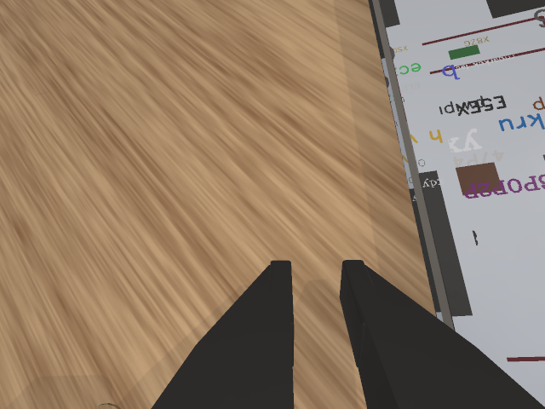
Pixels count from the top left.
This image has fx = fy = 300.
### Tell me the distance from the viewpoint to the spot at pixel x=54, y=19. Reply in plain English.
Looks like 7.5 inches.

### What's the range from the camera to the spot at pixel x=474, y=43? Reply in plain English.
Looks like 4.0 inches.

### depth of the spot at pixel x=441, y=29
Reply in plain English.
Estimated at 4.1 inches.

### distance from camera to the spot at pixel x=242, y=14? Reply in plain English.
The camera is 6.0 inches from the spot at pixel x=242, y=14.

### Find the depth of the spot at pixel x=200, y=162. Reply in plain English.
The spot at pixel x=200, y=162 sits about 5.3 inches away.

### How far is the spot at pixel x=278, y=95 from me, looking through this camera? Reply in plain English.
5.3 inches, roughly.

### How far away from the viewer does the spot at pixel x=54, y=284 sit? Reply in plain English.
I'd estimate 5.4 inches.

